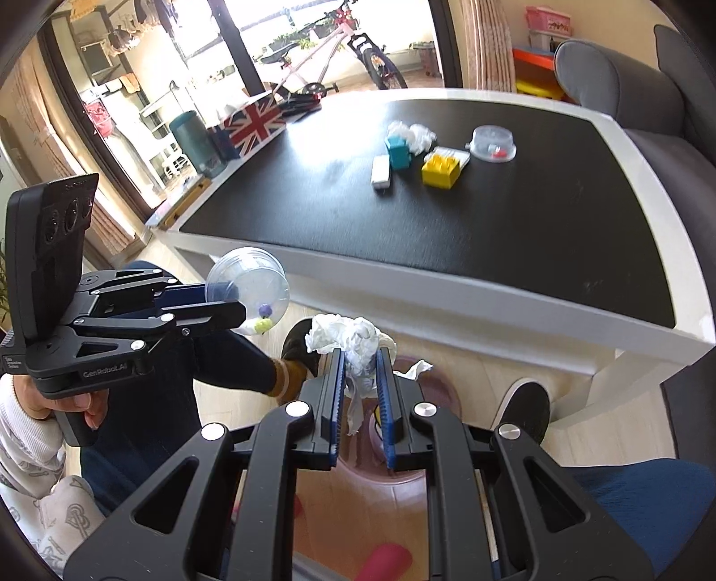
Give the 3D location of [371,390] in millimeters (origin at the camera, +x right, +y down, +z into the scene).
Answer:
(7, 48, 125)

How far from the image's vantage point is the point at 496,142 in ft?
0.86

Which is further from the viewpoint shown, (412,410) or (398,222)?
(398,222)

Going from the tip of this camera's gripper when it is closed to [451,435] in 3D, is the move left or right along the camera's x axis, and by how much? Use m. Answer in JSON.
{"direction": "right", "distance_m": 0.025}

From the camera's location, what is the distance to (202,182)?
447 mm

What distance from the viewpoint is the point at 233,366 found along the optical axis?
1.308 ft

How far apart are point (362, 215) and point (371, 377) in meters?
0.18

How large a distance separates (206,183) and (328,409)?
530mm

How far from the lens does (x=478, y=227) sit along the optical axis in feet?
0.72

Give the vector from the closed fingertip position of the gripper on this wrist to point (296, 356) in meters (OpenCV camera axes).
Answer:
(-0.141, 0.117, 0.481)

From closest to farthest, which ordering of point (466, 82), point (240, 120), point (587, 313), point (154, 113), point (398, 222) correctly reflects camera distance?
point (587, 313) < point (398, 222) < point (240, 120) < point (466, 82) < point (154, 113)

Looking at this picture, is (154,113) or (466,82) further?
(154,113)

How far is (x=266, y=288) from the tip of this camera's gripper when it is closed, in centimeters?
7.8

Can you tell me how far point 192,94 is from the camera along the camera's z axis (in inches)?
79.67

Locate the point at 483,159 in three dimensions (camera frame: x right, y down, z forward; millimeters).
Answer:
(150, -155, 276)

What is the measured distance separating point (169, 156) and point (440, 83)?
9.062 ft

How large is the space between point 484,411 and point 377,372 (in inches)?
20.94

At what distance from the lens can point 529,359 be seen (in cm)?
35.5

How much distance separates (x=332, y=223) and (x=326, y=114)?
410mm

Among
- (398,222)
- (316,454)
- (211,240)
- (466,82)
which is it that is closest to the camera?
(316,454)

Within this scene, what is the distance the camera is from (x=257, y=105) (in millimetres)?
472

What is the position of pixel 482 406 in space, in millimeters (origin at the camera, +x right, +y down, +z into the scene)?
(271, 254, 515)

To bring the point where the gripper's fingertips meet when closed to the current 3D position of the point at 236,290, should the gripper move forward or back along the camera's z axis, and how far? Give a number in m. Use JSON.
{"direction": "forward", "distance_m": 0.032}

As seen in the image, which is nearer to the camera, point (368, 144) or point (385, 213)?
point (385, 213)

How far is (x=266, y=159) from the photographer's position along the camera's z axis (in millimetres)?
438

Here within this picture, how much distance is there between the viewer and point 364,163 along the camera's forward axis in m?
0.33

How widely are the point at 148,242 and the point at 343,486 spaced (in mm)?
1944
